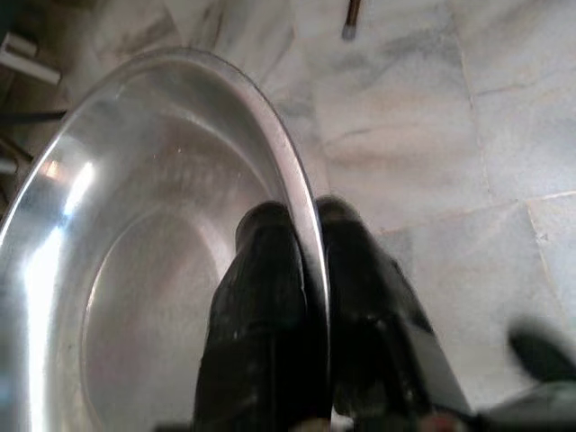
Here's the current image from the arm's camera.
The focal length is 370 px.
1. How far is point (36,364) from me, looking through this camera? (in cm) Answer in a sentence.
Point (36,364) sits 16.6 cm from the camera.
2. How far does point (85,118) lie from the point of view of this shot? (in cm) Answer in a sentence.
The range from the camera to point (85,118) is 15.8 cm.
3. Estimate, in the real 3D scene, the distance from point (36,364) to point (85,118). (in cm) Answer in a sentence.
The distance from point (36,364) to point (85,118) is 11.5 cm.
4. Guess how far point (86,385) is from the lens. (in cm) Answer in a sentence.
The z-distance from the camera to point (86,385) is 15.8 cm.
